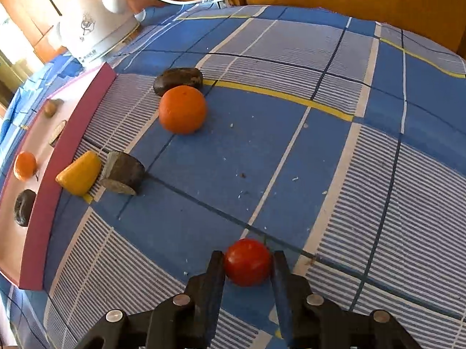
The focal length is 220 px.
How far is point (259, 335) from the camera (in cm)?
11.1
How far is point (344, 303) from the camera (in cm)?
10.9
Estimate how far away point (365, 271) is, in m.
0.114
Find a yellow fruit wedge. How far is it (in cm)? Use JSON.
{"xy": [77, 179], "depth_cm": 15.9}
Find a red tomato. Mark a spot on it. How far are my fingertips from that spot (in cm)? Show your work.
Where the fingertips would meet: at (249, 259), depth ≈ 12.9 cm
Red tomato: at (247, 259), depth ≈ 10.8 cm
Ahead = object depth − fingertip depth = 10.8 − 12.9 = -2.1 cm
Right of the fingertips ≈ -0.1 cm
Down from the fingertips ≈ -0.6 cm
Straight-line distance = √(ahead² + right² + down²) = √((-2.1)² + (-0.1)² + (-0.6)²) = 2.2 cm
